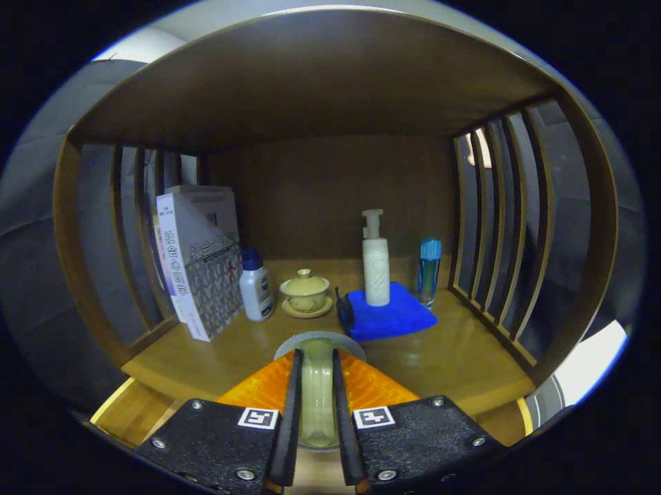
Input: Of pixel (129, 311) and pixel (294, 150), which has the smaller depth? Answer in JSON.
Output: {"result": "pixel (129, 311)"}
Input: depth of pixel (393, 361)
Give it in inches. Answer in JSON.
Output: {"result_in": 9.2}
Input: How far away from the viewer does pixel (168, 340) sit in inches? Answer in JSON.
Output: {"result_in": 10.2}
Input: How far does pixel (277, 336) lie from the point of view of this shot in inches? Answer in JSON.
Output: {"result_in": 11.8}
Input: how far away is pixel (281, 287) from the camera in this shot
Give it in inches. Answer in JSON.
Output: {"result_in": 14.2}
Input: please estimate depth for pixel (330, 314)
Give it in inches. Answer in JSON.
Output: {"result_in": 14.2}
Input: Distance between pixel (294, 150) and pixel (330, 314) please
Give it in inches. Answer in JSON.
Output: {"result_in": 13.8}
